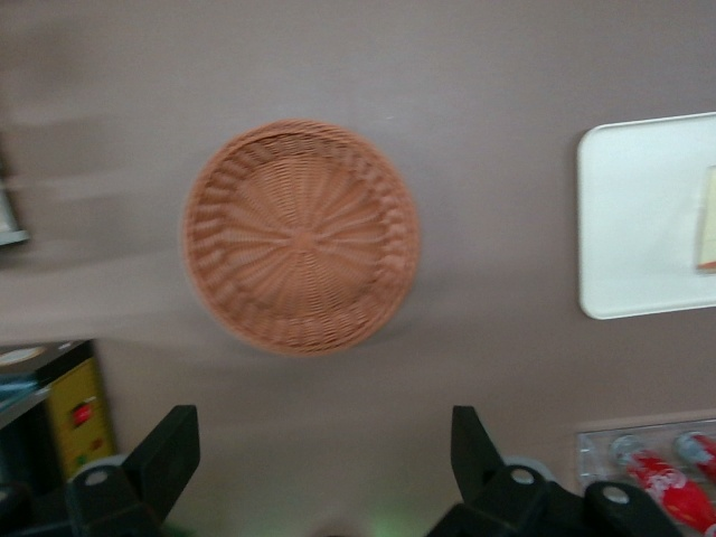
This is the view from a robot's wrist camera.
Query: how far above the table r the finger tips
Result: 43.9 centimeters
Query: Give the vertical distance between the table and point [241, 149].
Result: 4.8 centimeters
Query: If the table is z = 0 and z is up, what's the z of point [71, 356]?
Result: 4.7 centimeters
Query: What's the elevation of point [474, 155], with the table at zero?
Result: 0.0 centimeters
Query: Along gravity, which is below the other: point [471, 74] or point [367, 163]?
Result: point [471, 74]
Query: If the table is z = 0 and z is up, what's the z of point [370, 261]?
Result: 1.6 centimeters
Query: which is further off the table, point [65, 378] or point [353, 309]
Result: point [65, 378]
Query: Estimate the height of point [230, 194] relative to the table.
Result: 1.6 centimeters
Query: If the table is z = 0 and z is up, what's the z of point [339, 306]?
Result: 1.9 centimeters
